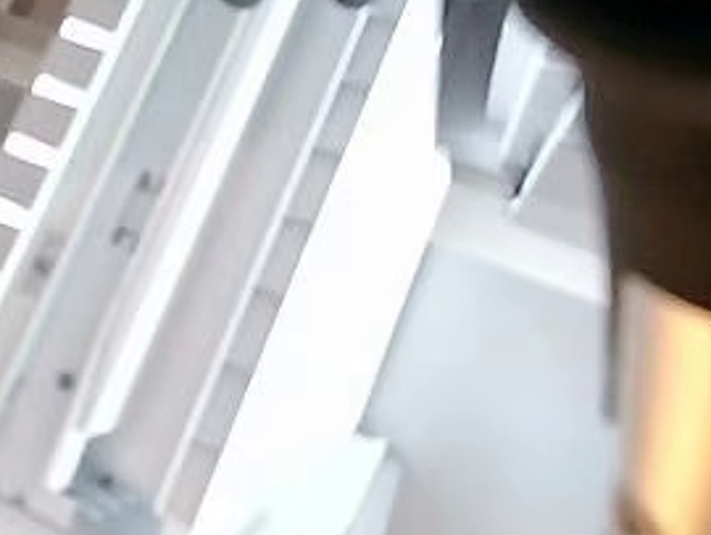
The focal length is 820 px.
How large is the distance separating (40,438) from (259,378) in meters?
0.090

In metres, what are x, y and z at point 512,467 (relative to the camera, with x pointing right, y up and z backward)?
(0.179, -0.230, -0.974)

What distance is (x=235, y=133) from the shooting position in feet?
1.108

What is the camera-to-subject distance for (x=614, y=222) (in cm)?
7.7

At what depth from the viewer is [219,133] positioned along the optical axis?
333mm

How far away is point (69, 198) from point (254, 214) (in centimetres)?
8.0

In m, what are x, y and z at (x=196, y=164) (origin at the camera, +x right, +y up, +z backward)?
(-0.065, 0.042, -0.330)

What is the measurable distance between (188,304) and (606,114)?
26.7 cm

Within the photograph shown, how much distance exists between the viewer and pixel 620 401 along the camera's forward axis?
0.301 ft

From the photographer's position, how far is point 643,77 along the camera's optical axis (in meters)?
0.062

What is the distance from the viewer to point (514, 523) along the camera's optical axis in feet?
3.159

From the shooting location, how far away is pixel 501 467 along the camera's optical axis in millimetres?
976

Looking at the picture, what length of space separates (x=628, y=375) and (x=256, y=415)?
0.235 metres

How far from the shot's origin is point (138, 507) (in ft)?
0.987

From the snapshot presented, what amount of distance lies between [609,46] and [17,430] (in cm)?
30.8

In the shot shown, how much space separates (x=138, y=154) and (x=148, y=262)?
0.163 ft

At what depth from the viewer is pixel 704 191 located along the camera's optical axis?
0.065 meters

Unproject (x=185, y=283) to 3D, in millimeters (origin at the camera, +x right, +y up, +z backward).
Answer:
(-68, -6, -323)
